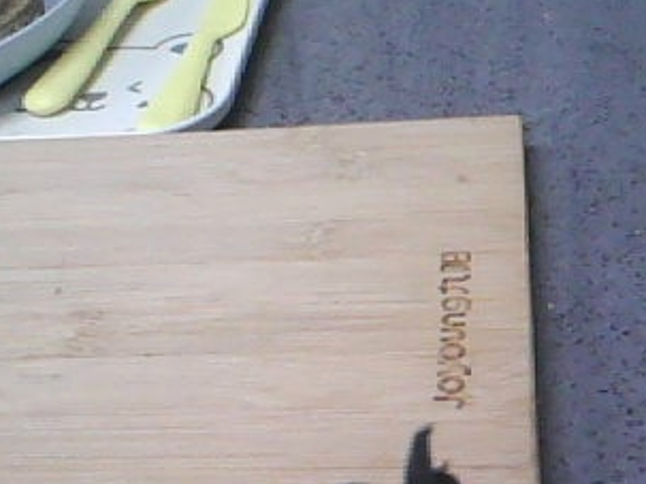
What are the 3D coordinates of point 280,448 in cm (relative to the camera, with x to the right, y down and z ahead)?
(-1.2, 5.8, 29.3)

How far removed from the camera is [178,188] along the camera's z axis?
40.0cm

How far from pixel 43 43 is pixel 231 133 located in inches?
5.01

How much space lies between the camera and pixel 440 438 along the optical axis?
11.32 inches

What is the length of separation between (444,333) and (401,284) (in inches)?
1.08

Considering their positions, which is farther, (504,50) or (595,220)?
(504,50)

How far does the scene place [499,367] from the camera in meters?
0.30

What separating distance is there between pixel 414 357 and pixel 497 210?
3.02 inches

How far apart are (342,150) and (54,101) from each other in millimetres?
152

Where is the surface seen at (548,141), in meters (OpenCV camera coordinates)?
(0.092, -0.041, 0.425)

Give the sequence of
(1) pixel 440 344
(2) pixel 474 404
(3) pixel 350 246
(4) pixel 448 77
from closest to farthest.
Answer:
(2) pixel 474 404 < (1) pixel 440 344 < (3) pixel 350 246 < (4) pixel 448 77

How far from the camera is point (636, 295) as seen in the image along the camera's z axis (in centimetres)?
34.7

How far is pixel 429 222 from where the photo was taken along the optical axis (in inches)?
14.34

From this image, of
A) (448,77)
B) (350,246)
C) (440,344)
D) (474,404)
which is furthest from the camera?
(448,77)

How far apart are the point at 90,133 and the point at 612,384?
0.26 meters

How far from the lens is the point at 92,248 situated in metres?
0.38

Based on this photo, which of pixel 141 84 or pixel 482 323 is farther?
pixel 141 84

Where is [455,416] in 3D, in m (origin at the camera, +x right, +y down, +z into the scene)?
(0.037, 0.049, 0.293)

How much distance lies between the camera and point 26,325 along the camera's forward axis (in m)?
0.35

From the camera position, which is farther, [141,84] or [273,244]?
[141,84]

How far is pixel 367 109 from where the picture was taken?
0.46 m

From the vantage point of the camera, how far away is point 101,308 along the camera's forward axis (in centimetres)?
35.1
